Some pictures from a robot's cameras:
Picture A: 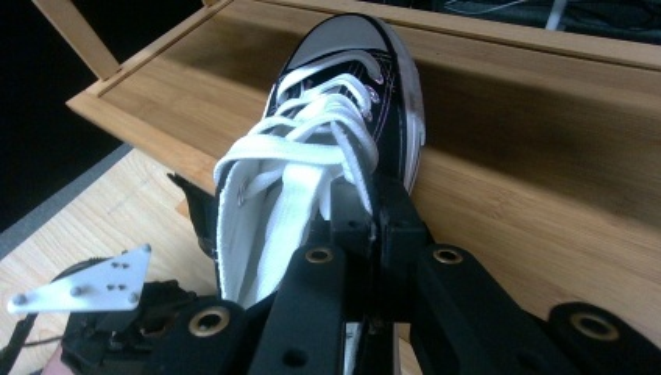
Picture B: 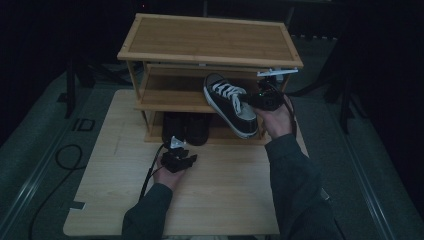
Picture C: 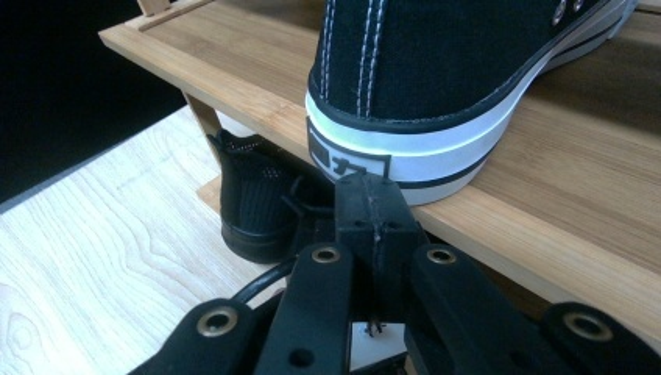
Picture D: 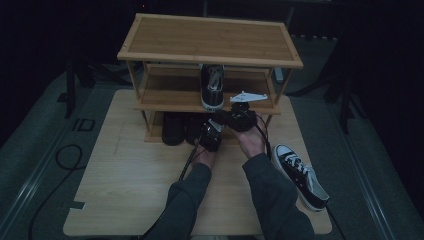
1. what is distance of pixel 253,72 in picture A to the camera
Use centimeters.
I'd say 28.6 centimetres.
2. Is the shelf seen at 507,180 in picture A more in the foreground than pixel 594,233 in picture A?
no
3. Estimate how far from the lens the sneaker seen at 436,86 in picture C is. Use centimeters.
I'd say 10.0 centimetres.
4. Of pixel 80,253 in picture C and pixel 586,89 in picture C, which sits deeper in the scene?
It's pixel 80,253 in picture C.
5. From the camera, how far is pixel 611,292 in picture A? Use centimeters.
It's roughly 14.0 centimetres from the lens.
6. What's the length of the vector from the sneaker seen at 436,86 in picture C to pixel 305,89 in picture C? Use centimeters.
It comes to 9.3 centimetres.
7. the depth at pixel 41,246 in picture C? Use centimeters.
Its depth is about 36.2 centimetres.
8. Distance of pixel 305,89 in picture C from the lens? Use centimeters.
Somewhere near 17.9 centimetres.
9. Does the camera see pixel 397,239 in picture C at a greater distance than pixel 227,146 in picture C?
no
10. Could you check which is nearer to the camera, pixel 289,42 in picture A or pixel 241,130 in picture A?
Pixel 241,130 in picture A is the nearer one.
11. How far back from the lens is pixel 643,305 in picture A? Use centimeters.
I'd estimate 13.6 centimetres.
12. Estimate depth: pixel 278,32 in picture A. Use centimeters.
Around 31.8 centimetres.
